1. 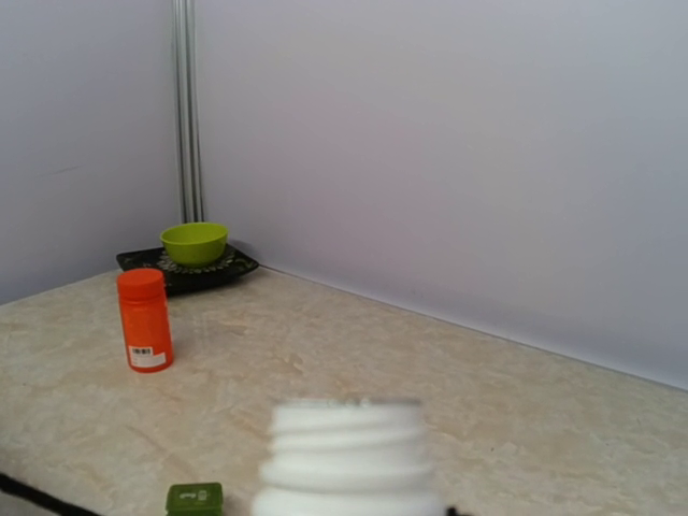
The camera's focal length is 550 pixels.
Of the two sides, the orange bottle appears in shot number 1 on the left.
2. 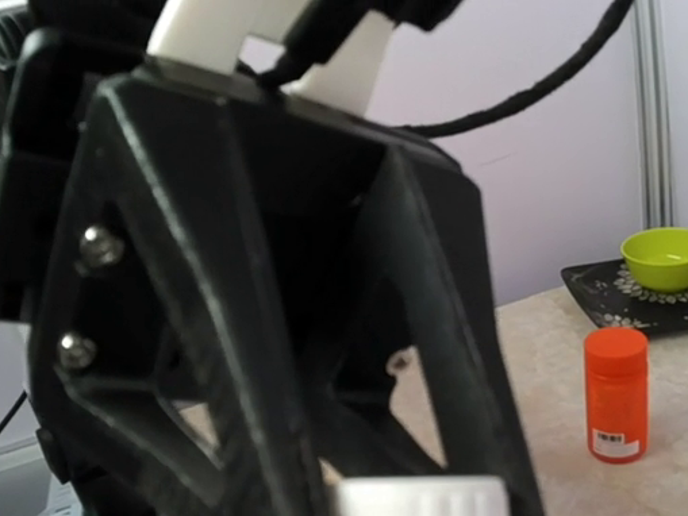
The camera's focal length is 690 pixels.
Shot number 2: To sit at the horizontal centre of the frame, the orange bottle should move left.
